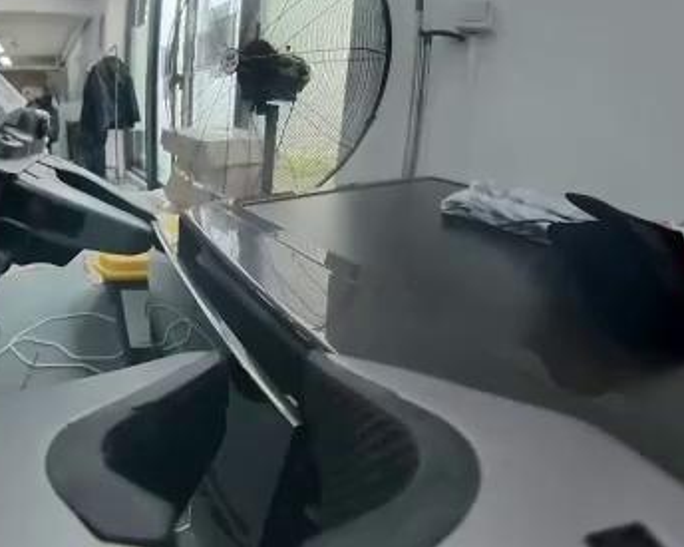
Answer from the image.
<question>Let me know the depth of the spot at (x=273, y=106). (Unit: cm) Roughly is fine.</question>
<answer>I'd estimate 76 cm.</answer>
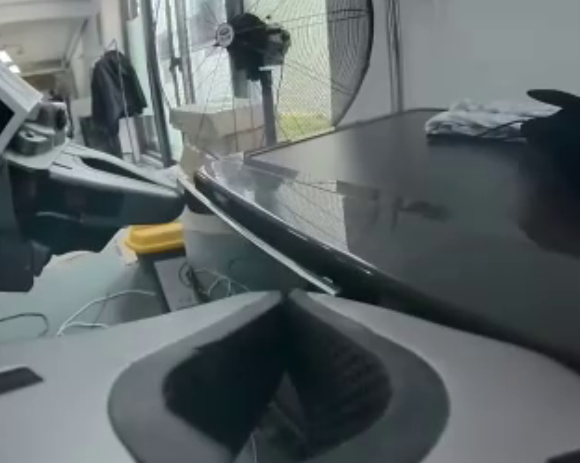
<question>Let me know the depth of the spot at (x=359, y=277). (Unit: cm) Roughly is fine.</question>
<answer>I'd estimate 13 cm.</answer>
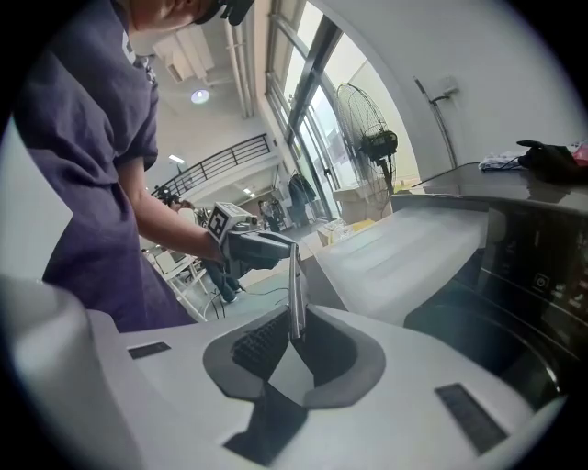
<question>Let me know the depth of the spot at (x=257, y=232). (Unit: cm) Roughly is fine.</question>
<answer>I'd estimate 30 cm.</answer>
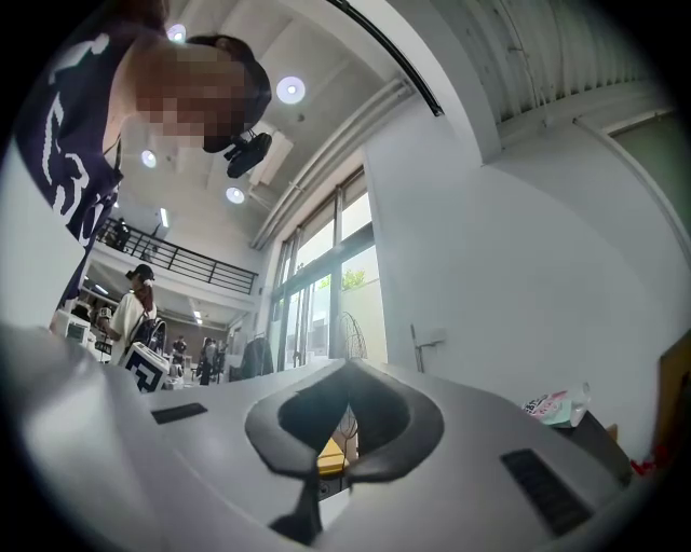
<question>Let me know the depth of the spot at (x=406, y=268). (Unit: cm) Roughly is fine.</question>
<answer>I'd estimate 129 cm.</answer>
